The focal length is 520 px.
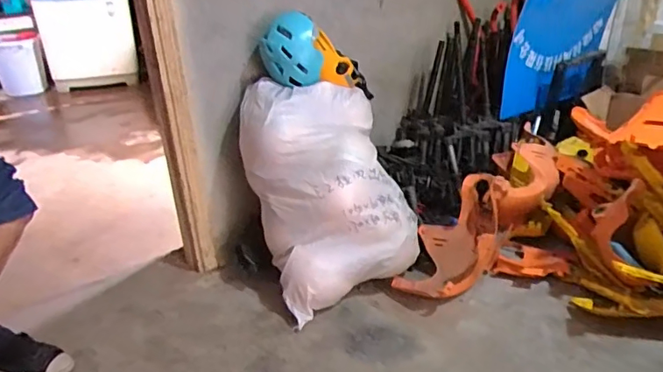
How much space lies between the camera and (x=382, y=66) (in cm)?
190.9

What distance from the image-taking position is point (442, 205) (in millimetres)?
1899

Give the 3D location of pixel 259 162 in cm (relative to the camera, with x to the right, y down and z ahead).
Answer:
(-19.6, -6.4, 141.6)

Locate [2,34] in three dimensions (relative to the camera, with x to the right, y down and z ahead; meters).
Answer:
(-1.391, -0.640, 2.197)

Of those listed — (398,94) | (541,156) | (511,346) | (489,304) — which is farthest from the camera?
(398,94)

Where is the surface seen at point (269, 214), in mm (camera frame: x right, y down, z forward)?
(-183, 82, 1529)

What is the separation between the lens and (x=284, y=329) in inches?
58.57

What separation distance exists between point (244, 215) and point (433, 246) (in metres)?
0.637

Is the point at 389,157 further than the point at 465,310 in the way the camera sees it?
Yes

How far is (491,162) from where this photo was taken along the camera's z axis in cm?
195.1

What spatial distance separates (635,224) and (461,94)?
75.0cm

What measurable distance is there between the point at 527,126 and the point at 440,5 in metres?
0.566

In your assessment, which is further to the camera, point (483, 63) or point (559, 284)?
point (483, 63)

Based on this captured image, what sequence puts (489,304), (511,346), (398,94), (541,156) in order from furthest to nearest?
(398,94) → (541,156) → (489,304) → (511,346)

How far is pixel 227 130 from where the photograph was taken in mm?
1559

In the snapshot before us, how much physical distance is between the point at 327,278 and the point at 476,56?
1046 millimetres

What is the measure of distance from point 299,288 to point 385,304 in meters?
0.288

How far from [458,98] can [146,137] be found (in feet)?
5.457

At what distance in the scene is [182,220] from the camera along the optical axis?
162.5cm

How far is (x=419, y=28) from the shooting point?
1926 millimetres

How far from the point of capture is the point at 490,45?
1.934 m

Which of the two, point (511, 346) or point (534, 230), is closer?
point (511, 346)

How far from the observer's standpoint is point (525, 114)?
2.042 metres
